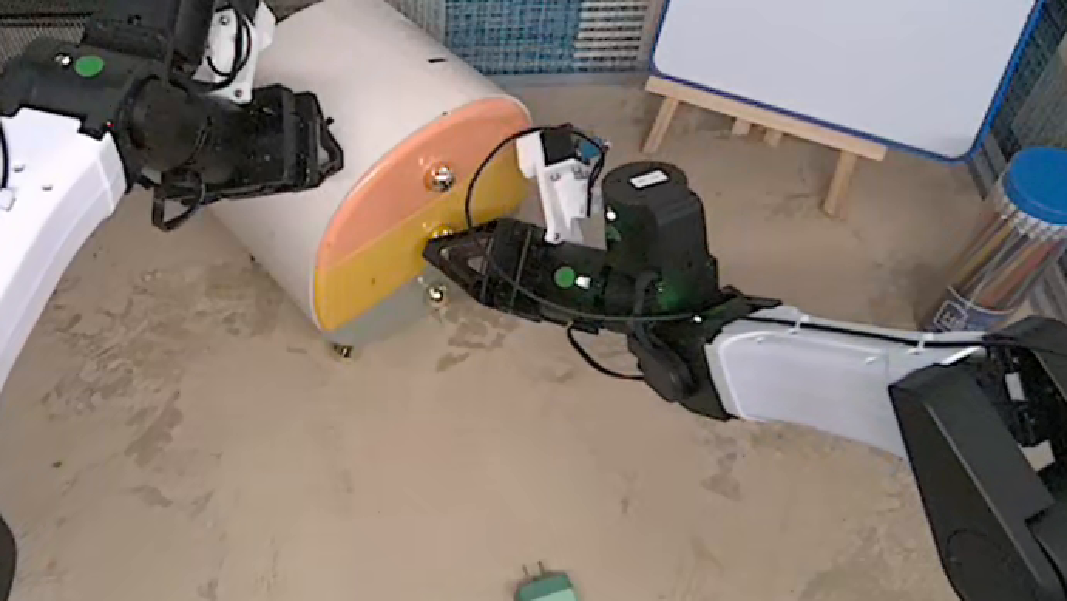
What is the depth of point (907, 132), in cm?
106.1
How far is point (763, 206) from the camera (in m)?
1.121
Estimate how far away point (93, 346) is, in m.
1.034
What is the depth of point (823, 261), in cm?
111.6
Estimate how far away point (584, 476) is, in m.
0.956
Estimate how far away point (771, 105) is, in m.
1.086
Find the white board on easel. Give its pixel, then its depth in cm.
(899, 23), 98.9 cm
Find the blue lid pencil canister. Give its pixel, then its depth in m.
(1049, 193), 0.876 m
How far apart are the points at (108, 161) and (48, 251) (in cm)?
5.6
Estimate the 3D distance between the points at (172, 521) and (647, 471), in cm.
38.8
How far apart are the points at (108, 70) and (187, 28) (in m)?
0.091
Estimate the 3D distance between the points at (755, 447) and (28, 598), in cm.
59.4
